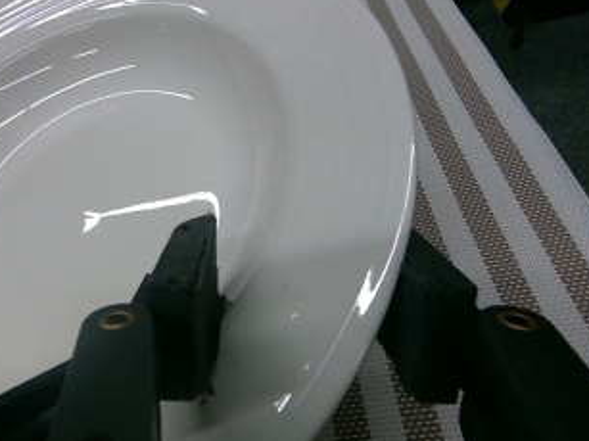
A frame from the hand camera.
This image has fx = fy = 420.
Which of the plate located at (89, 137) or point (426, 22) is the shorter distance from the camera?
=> The plate located at (89, 137).
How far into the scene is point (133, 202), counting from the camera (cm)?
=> 14.4 centimetres.
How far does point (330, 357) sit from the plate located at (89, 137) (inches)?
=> 5.6 inches.
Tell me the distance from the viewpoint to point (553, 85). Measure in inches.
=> 44.6 inches.
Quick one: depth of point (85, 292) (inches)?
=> 5.0 inches.
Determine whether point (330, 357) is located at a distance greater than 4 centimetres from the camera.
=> Yes.
